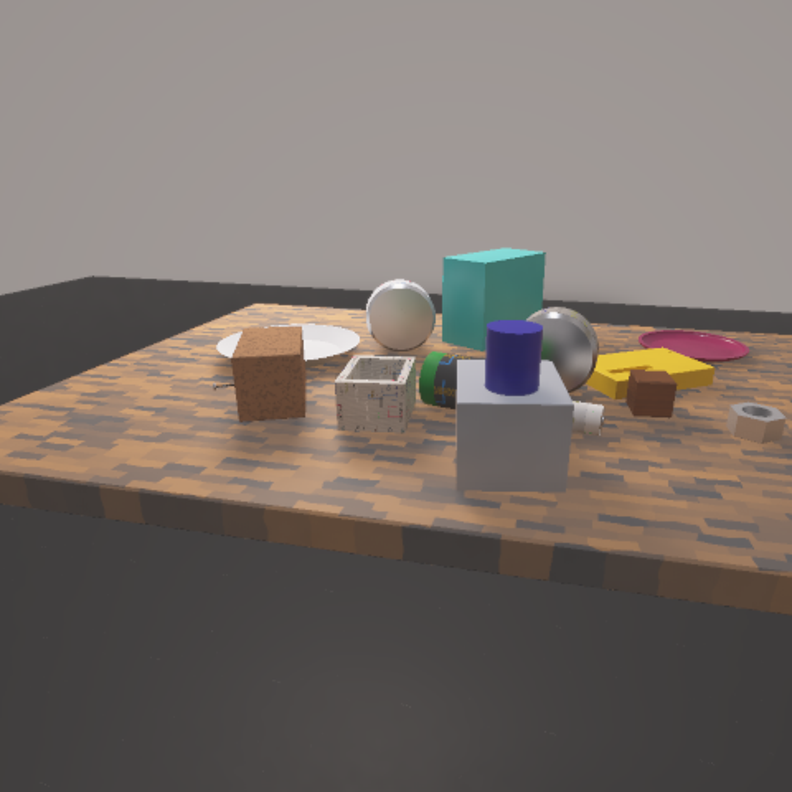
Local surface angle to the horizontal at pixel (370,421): 90°
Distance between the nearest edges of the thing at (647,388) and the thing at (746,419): 4.6cm
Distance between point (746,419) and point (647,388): 8.5cm
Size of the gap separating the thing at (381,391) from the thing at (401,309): 15.3cm
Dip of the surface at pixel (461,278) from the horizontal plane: 90°
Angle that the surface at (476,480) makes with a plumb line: 0°
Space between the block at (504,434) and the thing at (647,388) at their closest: 9.7cm
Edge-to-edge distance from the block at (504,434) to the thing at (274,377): 14.0cm
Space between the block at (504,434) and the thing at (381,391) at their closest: 4.3cm
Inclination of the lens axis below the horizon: 21°
